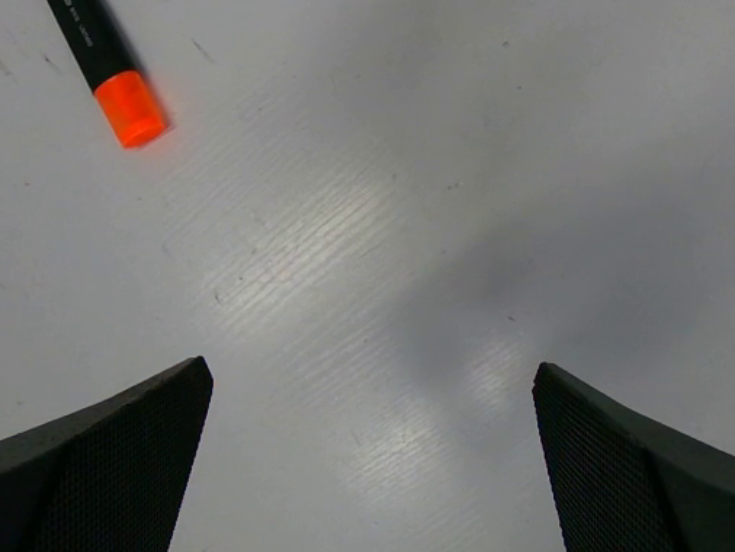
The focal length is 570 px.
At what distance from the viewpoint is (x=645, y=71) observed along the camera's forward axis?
11.15 inches

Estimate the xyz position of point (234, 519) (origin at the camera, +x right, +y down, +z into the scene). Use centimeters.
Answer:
(-7.9, 14.5, 33.4)

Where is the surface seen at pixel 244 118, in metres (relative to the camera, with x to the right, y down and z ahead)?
(-0.066, -0.085, 0.313)

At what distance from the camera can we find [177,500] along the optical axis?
13.0cm

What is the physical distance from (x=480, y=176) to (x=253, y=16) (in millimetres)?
146

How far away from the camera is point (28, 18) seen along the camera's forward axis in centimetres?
32.5

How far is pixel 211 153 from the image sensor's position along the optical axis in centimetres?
31.7

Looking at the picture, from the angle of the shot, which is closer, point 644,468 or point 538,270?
point 644,468

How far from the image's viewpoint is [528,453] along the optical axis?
307 mm

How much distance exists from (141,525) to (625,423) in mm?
94

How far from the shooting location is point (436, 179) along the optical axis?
0.30 metres

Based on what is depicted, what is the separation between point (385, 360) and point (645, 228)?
15.4 centimetres

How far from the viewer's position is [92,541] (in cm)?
9.4

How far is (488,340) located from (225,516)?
0.19m

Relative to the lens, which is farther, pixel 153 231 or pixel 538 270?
pixel 153 231

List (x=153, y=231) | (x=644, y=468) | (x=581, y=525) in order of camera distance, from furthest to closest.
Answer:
(x=153, y=231)
(x=581, y=525)
(x=644, y=468)

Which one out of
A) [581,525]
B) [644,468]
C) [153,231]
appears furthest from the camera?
[153,231]

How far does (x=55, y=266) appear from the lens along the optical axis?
335mm

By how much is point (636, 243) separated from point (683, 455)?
23.2 cm

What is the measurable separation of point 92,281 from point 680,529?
0.33 meters

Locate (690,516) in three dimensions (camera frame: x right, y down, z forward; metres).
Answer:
(0.040, 0.030, 0.067)

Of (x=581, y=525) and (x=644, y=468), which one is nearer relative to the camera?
(x=644, y=468)

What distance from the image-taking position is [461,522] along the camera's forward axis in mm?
316
